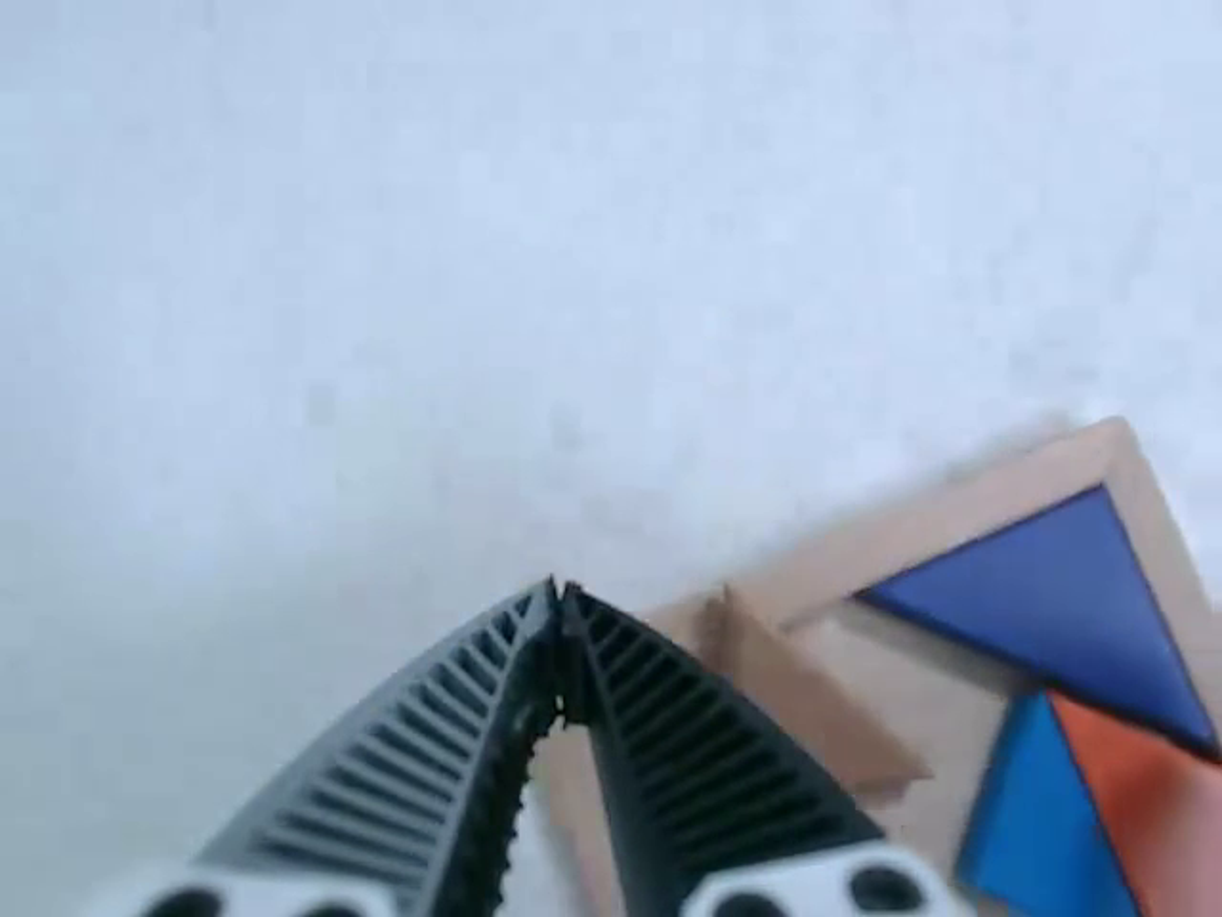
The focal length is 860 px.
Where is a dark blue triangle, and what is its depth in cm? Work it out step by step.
Location: (1051, 593)
Opposite edges: (1038, 674), (1114, 509)
Apparent size = √((1114 − 1038)² + (674 − 509)²) = 182 px
Actual size ≈ 3.2 cm
Distance = focal length × actual size ÷ apparent size = 860 × 3.2 ÷ 182 = 15.1 cm
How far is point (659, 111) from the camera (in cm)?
16.9
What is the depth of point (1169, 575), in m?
0.150
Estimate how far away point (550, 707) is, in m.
0.112
